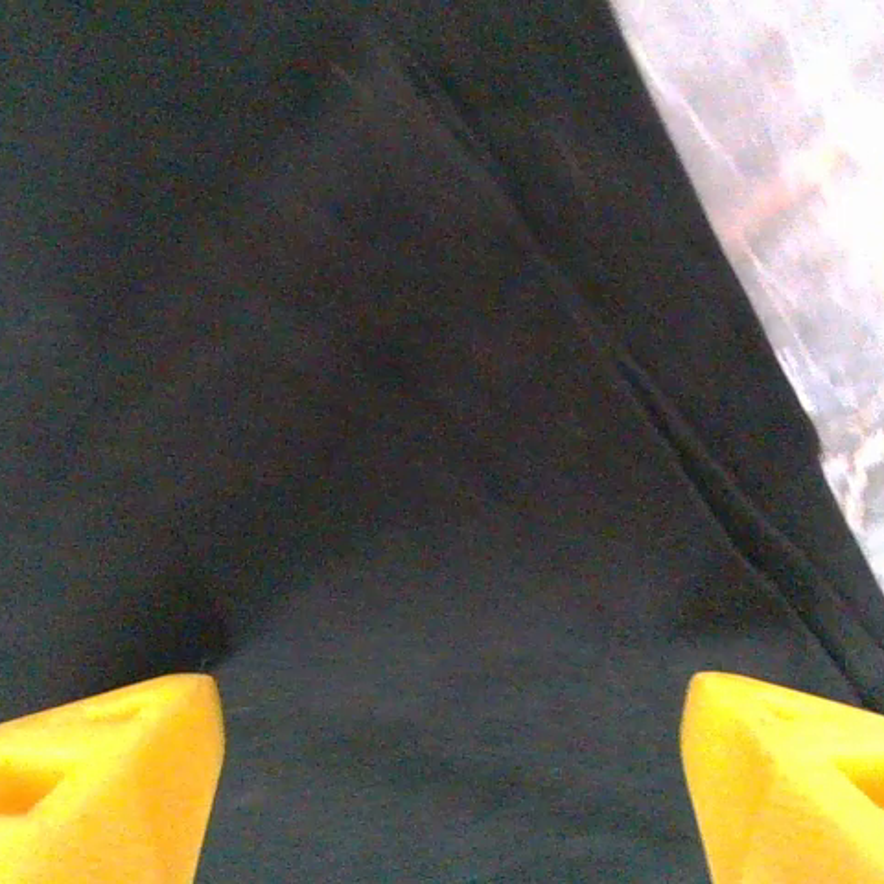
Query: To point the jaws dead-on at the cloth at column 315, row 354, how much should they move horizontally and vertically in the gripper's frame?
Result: Left: 18 millimeters and up: 40 millimeters.
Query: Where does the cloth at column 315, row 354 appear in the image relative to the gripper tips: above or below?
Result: Above.
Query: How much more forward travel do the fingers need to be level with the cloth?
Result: Approximately 23 millimeters.
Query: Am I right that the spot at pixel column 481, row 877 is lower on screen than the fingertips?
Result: Yes.
